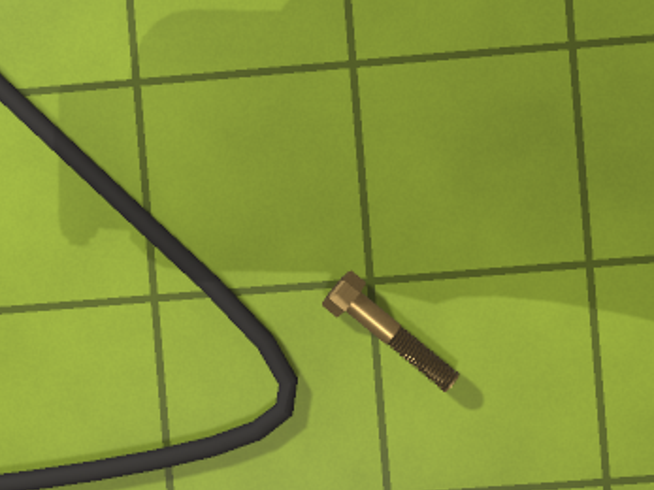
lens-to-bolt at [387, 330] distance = 25.0 centimetres
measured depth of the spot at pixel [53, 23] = 25.3 centimetres
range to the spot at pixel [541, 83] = 25.5 centimetres
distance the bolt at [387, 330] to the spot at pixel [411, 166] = 3.9 centimetres
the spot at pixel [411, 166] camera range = 25.6 centimetres
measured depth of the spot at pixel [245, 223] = 25.6 centimetres
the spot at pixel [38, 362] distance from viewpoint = 25.7 centimetres
